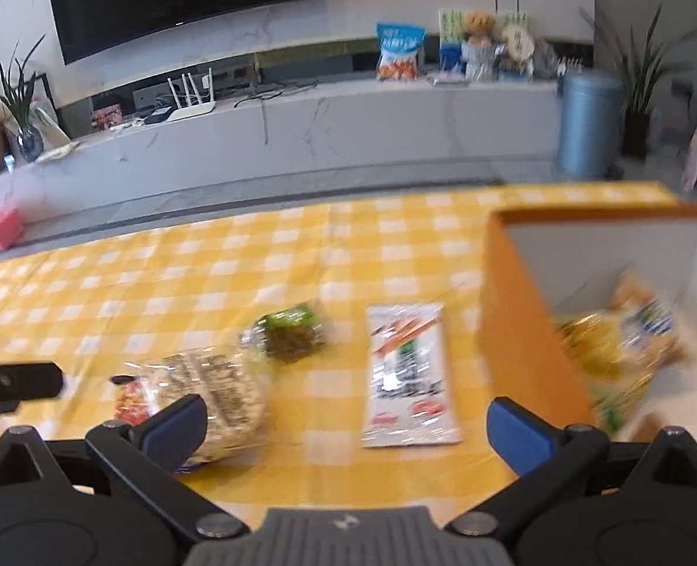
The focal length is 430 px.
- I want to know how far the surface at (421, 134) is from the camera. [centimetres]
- Approximately 155.5cm.
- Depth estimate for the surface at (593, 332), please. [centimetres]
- Approximately 27.2cm.
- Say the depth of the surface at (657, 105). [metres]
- It's about 1.612m away.
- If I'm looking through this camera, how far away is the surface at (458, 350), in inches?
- Looks like 12.9in.
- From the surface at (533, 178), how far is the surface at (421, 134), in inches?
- Somewhere around 17.6in.
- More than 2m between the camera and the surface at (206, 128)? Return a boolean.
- false
